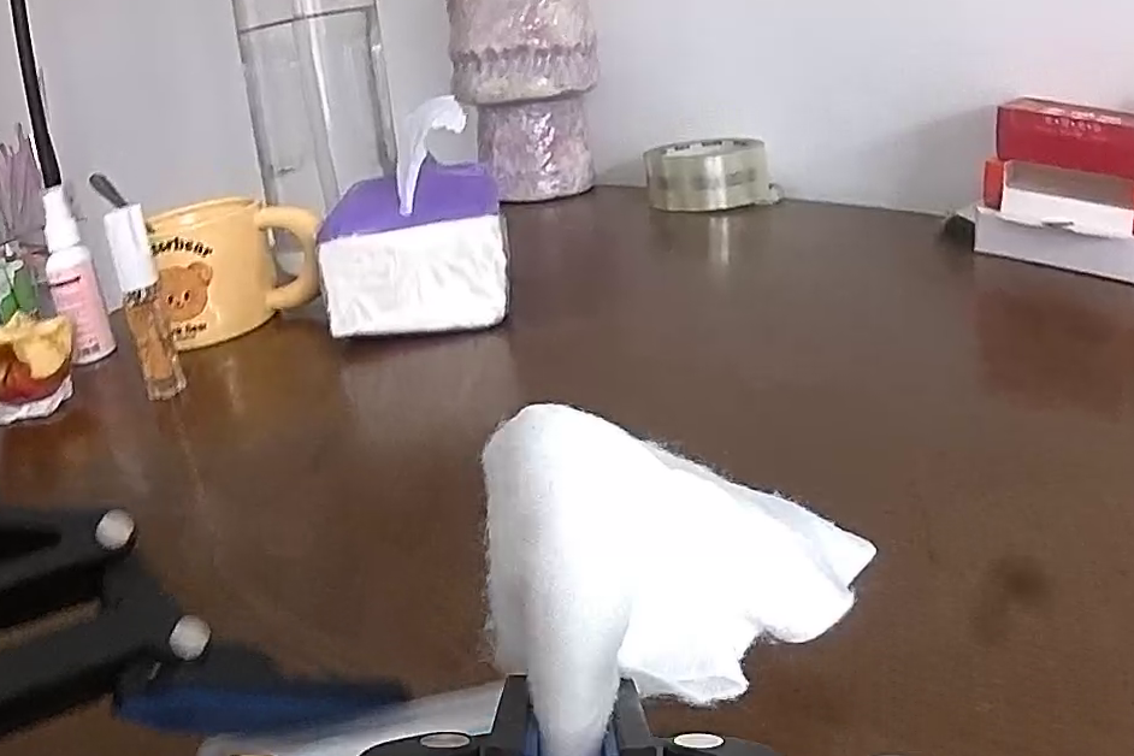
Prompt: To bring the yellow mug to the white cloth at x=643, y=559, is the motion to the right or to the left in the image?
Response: right

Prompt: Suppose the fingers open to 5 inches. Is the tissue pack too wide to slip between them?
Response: no

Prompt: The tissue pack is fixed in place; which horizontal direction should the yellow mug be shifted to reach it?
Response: right

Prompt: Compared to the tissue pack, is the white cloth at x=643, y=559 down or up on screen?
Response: down

